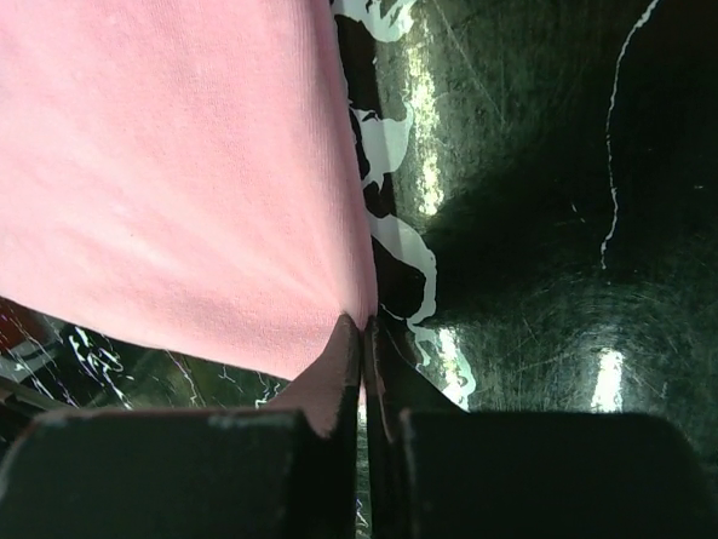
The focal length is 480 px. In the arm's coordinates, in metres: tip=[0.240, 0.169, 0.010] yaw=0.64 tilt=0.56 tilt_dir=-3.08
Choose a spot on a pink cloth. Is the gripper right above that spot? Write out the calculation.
Pink cloth: at (171, 200)
Spot straight below the gripper: (364, 326)
Offset right in the image ≈ -0.070 m
Offset up in the image ≈ 0.031 m
Image right, in the arm's axes = (cos(yaw), sin(yaw)) = (cos(0.64), sin(0.64)) = (0.802, 0.597)
Image up, in the arm's axes = (-sin(yaw), cos(yaw)) = (-0.597, 0.802)
Move = offset right × image right + offset up × image up = -0.070 × (0.802, 0.597) + 0.031 × (-0.597, 0.802) = (-0.075, -0.017) m
New position = tip + move = (0.240, 0.169) + (-0.075, -0.017) = (0.165, 0.152) m
Length of the move = √((-0.075)² + (-0.017)²) = 0.077 m
Lined up (within 0.02 m)? 0.077 ≥ 0.02, so no
